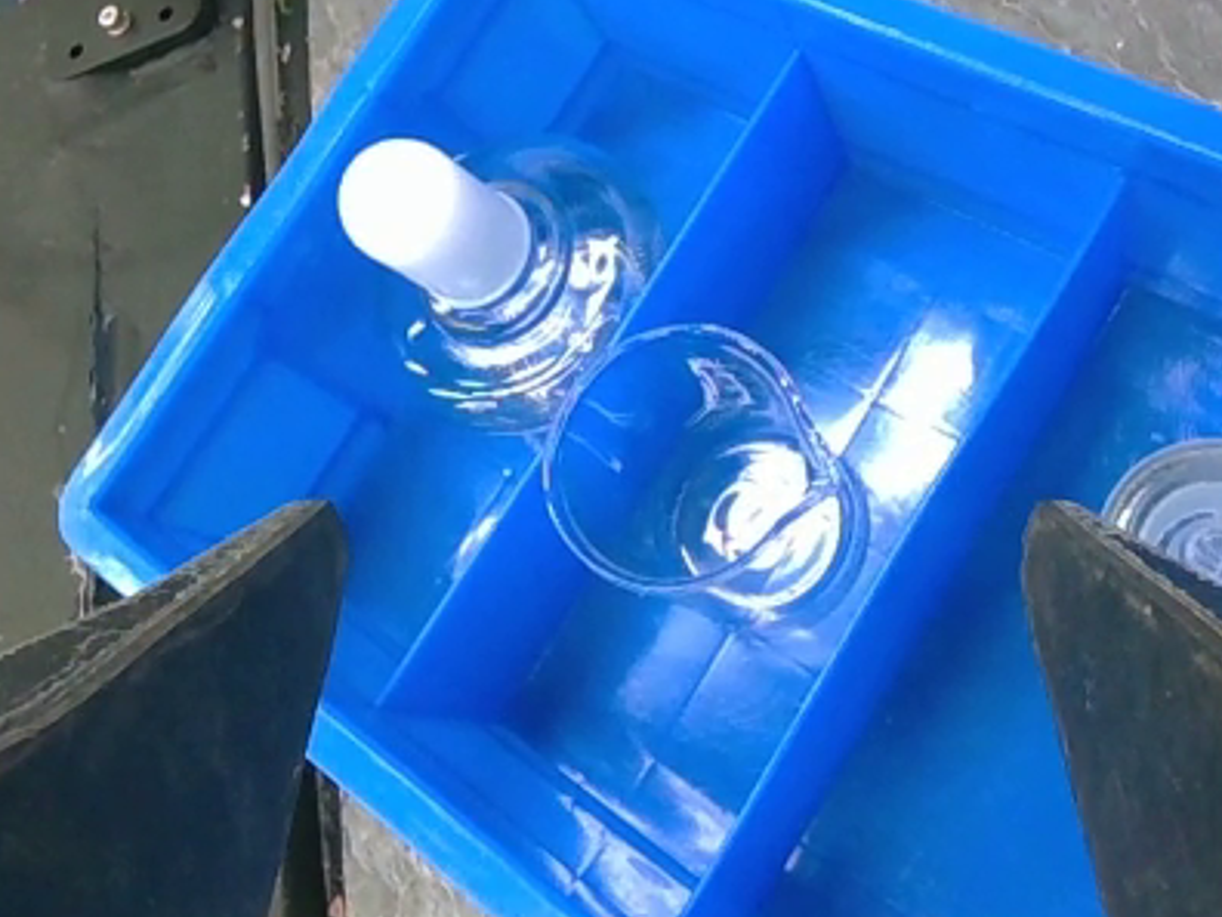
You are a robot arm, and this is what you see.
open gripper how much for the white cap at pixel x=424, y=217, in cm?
That'd be about 2.7 cm.
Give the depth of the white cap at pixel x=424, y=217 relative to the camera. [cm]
Looks like 25.3 cm.
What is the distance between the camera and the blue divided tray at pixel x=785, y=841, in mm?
About 273 mm from the camera.
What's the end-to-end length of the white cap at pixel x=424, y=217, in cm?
About 4.6 cm, I think.
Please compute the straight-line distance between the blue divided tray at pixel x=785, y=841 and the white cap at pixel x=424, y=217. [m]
About 0.160 m.
